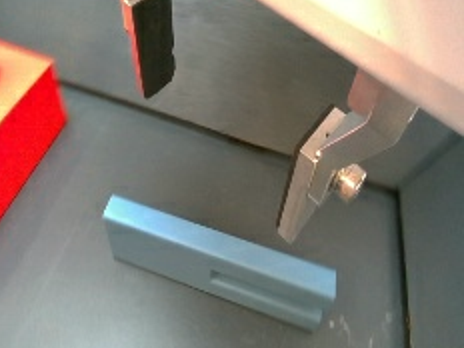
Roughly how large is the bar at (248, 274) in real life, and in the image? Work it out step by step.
Real span ≈ 14.6 cm
Opposite edges: (107, 226), (330, 303)
Span in pixels = √((330 - 107)² + (303 - 226)²) = 236 px
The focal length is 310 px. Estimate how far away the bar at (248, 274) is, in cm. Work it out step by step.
Distance = focal length · real span / span in pixels = 310 · 14.6 / 236 = 19.2 cm
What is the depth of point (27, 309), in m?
0.21
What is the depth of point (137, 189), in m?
0.27
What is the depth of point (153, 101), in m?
0.30
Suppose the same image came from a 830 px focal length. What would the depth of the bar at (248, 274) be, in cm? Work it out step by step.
Distance = focal length · real span / span in pixels = 830 · 14.6 / 236 = 51.3 cm
